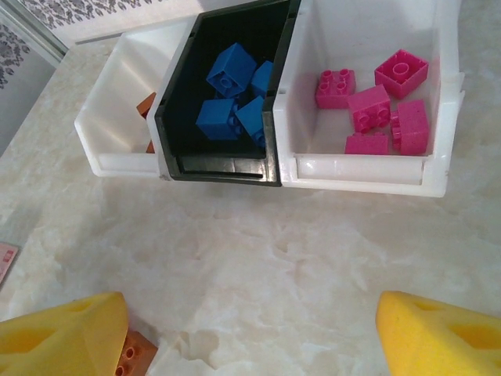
### Looking at the front of a transparency of this image, is the blue lego located at (x=230, y=74) on the right or left of the orange-brown lego located at (x=138, y=352)?
right

### To have a horizontal scan of the image reach the pink brick located at (x=404, y=70) before the blue lego located at (x=230, y=74), should it begin at the left or right edge?
right

### Is a rightward move in the image the correct choice for getting from the orange-brown lego located at (x=138, y=352) to the pink brick located at (x=404, y=70)?
yes

